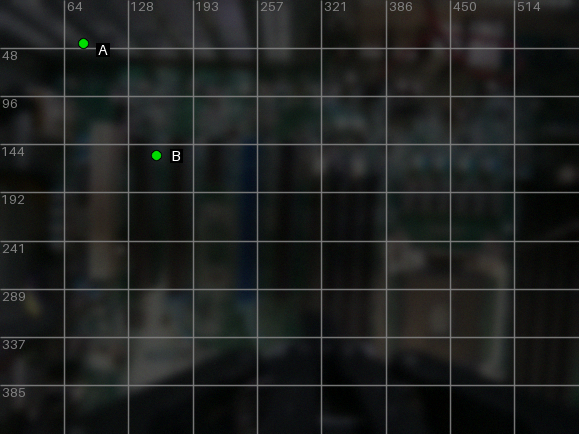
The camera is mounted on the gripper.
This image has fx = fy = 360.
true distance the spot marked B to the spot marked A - 6 cm
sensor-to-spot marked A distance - 18 cm
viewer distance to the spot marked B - 20 cm
